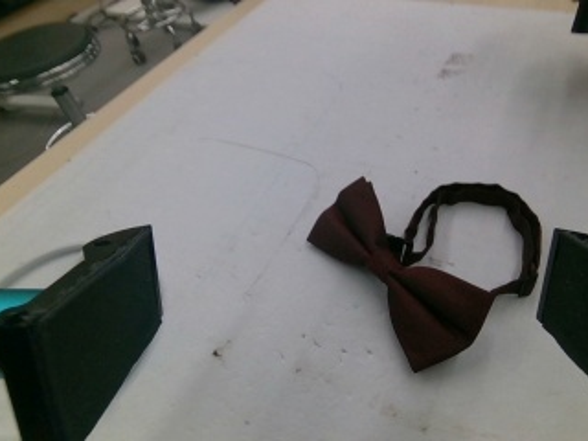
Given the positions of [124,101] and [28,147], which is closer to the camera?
[124,101]

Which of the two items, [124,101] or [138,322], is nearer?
[138,322]

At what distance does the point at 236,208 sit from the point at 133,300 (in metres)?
0.235

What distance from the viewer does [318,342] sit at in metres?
0.231

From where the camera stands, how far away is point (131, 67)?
77.58 inches

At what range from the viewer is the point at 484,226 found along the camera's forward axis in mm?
264

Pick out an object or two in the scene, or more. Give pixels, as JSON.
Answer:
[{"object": "dark red bow tie", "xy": [397, 271]}]

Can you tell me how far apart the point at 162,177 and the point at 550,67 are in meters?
0.375

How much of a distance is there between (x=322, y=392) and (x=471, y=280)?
0.112 m

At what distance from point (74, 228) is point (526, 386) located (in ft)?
1.078

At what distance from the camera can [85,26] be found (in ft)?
3.552

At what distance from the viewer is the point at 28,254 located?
31.2 cm

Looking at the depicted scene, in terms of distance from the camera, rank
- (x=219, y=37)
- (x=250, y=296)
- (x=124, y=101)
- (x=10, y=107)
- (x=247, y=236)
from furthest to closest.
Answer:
(x=10, y=107) > (x=219, y=37) > (x=124, y=101) > (x=247, y=236) > (x=250, y=296)

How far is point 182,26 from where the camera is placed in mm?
2108

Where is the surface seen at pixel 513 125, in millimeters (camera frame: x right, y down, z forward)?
(184, -79, 325)

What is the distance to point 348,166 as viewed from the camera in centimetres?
32.2

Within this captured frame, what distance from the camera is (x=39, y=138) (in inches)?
65.48

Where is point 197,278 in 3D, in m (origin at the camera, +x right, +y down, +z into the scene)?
(-0.065, 0.039, 0.273)
